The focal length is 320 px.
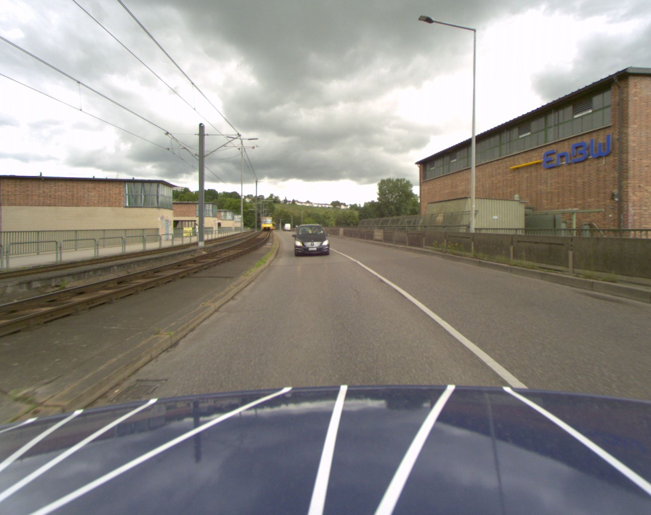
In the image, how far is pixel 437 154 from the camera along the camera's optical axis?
3114 cm

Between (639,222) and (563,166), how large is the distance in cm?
498

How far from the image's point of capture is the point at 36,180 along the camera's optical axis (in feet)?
90.1

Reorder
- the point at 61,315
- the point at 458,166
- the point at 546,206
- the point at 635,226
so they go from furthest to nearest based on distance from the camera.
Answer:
the point at 458,166
the point at 546,206
the point at 635,226
the point at 61,315

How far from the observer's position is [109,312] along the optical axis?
5.98 metres

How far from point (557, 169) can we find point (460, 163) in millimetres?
10653

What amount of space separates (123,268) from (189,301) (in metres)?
5.33

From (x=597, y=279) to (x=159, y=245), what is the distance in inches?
1088

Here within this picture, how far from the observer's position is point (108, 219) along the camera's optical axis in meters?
28.6

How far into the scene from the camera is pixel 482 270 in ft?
33.4

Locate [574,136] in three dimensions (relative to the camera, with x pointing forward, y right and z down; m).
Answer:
(16.94, 14.53, -7.00)

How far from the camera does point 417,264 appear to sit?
12761 millimetres

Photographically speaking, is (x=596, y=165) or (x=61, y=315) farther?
(x=596, y=165)

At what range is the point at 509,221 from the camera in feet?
56.0

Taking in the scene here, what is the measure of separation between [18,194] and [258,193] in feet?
113

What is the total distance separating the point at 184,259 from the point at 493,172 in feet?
73.7

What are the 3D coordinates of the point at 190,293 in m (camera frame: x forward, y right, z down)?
(7.57, -3.05, 0.78)

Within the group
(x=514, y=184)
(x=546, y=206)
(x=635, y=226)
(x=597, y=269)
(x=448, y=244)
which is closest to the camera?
(x=597, y=269)

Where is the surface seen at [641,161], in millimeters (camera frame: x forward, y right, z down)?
(14167, 15524, -4686)

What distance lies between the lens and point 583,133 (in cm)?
1638

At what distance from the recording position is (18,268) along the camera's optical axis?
1297cm

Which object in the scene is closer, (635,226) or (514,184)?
(635,226)

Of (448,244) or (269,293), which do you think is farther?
(448,244)
